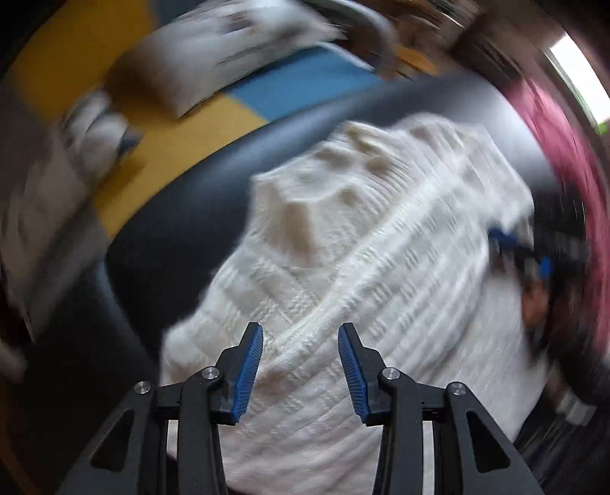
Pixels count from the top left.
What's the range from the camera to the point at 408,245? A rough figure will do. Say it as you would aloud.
sixteen centimetres
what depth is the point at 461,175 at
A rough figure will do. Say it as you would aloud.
nineteen centimetres
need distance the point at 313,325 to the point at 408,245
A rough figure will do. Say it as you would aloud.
nine centimetres
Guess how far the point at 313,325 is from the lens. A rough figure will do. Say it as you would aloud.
fourteen centimetres
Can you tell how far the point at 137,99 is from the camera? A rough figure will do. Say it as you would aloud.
thirty-six centimetres
